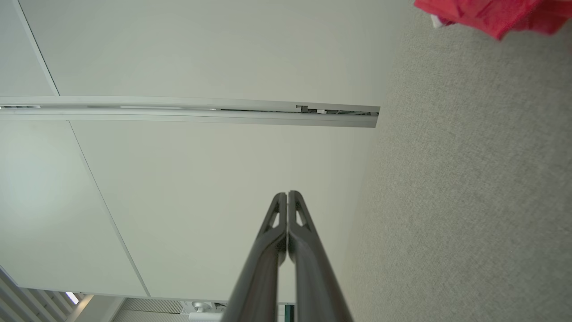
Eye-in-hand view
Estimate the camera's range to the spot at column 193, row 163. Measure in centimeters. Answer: 52.9 centimeters or so.
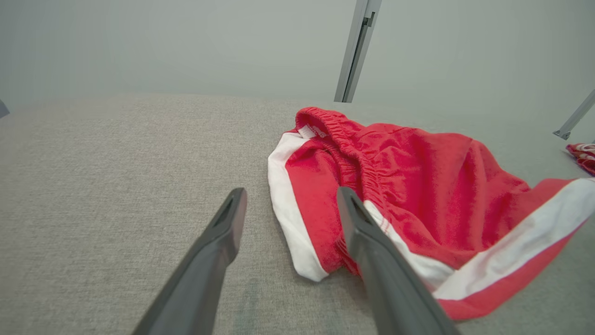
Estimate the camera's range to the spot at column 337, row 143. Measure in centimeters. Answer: 20.9 centimeters or so.
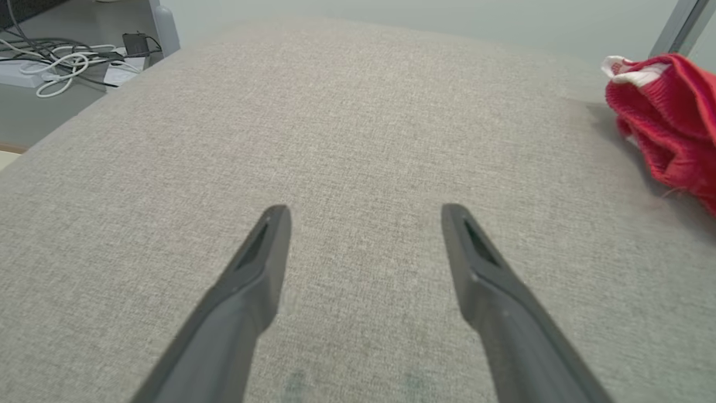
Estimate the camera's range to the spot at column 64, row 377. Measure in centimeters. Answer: 15.9 centimeters or so.
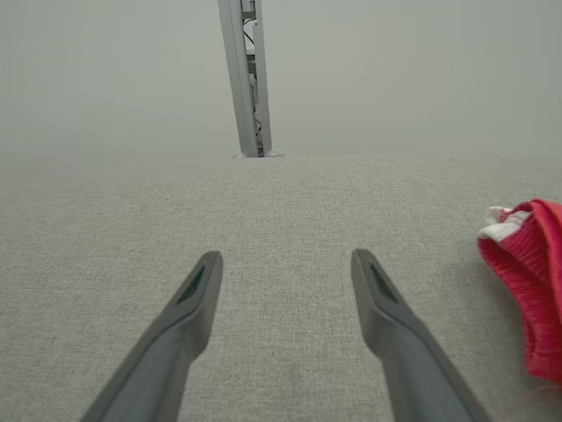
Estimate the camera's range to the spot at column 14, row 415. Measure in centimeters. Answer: 15.1 centimeters or so.
